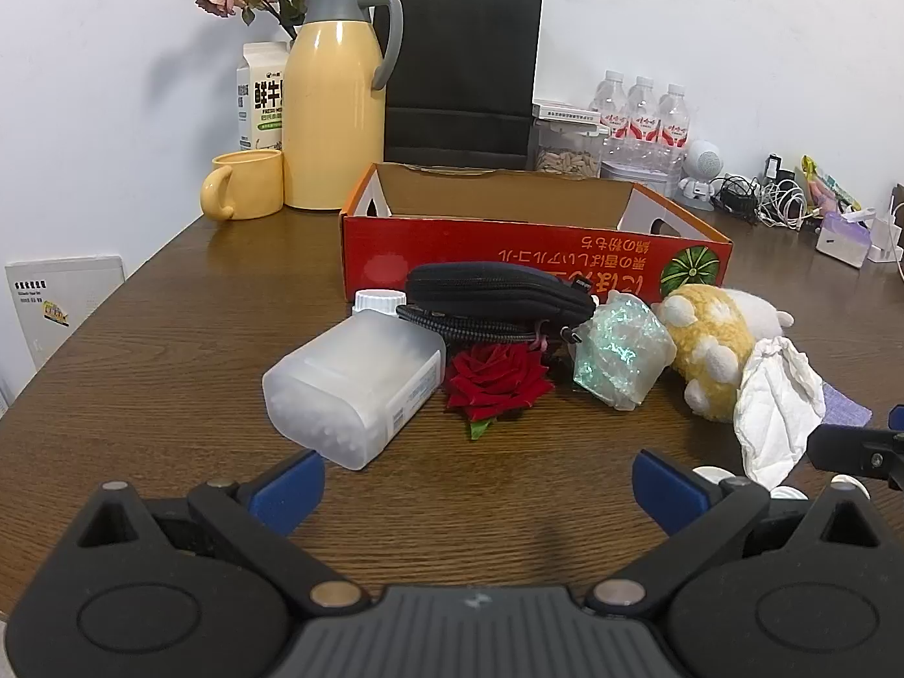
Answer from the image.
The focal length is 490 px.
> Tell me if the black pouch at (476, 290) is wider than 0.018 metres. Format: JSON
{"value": true}
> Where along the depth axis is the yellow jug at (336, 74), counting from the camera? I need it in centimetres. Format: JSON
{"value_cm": 51.1}
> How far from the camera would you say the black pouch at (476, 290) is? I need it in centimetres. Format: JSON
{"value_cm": 24.5}
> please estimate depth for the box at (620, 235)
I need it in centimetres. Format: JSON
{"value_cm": 36.4}
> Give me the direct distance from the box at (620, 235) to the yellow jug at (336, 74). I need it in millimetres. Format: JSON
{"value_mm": 399}
